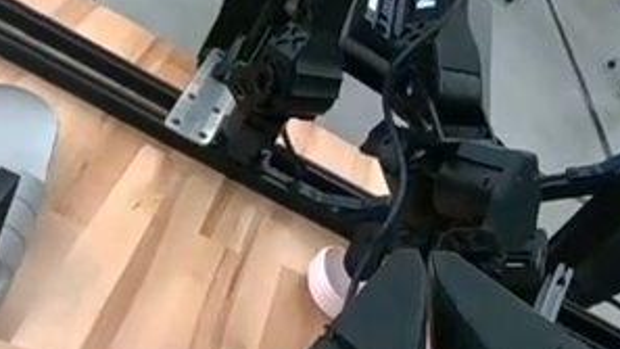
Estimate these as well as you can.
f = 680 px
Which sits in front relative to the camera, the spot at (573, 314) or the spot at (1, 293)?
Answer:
Between the spot at (573, 314) and the spot at (1, 293), the lens is nearest to the spot at (1, 293).
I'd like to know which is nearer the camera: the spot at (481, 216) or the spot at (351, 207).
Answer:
Comparing how far the spot at (481, 216) and the spot at (351, 207) are from the camera, the nearer is the spot at (481, 216).
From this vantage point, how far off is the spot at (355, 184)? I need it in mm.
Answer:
In camera coordinates, the spot at (355, 184) has a depth of 829 mm.
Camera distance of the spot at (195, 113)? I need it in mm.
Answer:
From where the picture was taken, the spot at (195, 113) is about 737 mm away.
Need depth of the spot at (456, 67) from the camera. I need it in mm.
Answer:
The estimated depth of the spot at (456, 67) from the camera is 523 mm.
